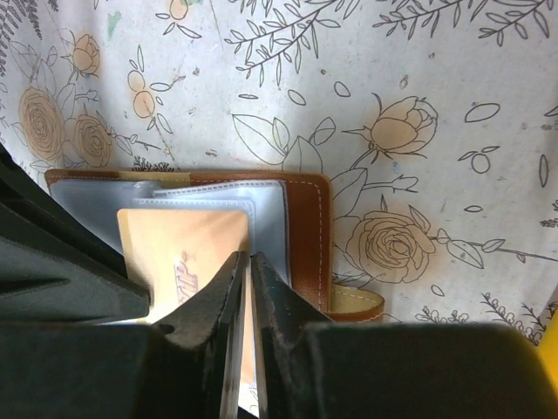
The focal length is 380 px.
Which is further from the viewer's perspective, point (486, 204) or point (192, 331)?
point (486, 204)

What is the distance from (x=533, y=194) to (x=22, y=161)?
0.248m

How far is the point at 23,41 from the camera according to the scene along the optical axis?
0.181 m

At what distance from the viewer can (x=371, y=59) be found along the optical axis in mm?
114

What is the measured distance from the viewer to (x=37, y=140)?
0.657 ft

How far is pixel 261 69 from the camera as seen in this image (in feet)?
0.426

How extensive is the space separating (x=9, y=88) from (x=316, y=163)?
0.184 metres

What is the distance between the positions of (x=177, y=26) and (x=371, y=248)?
108 mm

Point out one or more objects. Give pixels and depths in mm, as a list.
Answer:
- card (178, 249): 159 mm

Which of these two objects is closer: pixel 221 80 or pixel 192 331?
pixel 192 331

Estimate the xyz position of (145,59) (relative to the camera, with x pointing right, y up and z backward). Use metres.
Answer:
(-0.055, 0.061, -0.151)

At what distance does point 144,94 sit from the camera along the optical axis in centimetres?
15.7

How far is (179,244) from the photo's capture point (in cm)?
15.8

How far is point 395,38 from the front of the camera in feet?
0.360

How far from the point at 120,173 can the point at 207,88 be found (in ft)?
0.216

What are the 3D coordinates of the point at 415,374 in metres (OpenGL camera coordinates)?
(0.011, -0.013, -0.031)

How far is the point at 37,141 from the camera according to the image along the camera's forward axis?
201 millimetres

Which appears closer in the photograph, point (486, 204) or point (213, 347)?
point (213, 347)
